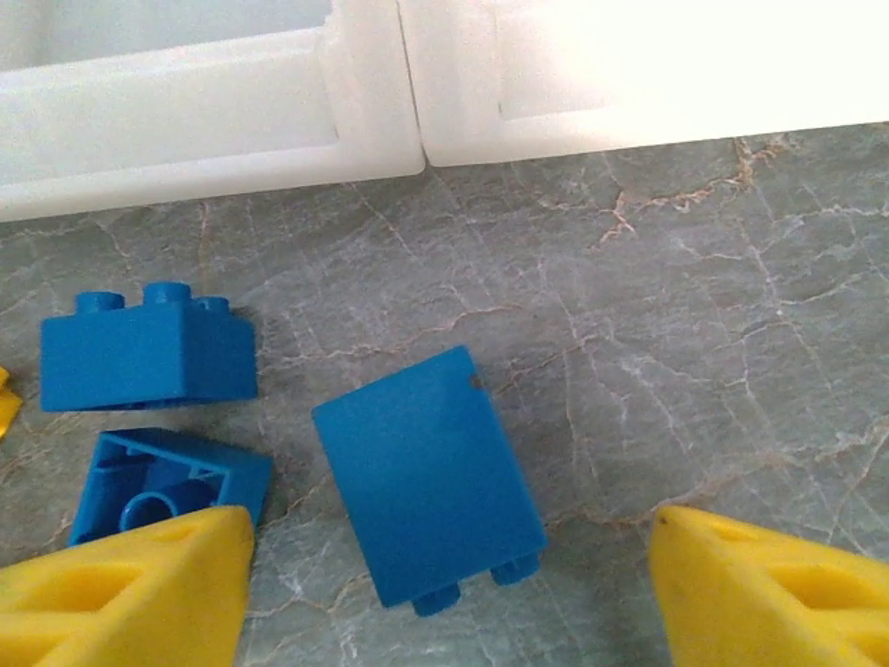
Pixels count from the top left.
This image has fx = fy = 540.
- To set a sponge in the same half of the image as the blue lego located at 153,475, should the robot put it in the left or right half?
- Left.
- Does nudging the blue blocky plastic brick located at 434,492 on its right side, as the camera sees it, move it farther or closer, relative to the blue lego located at 153,475?
- Closer.
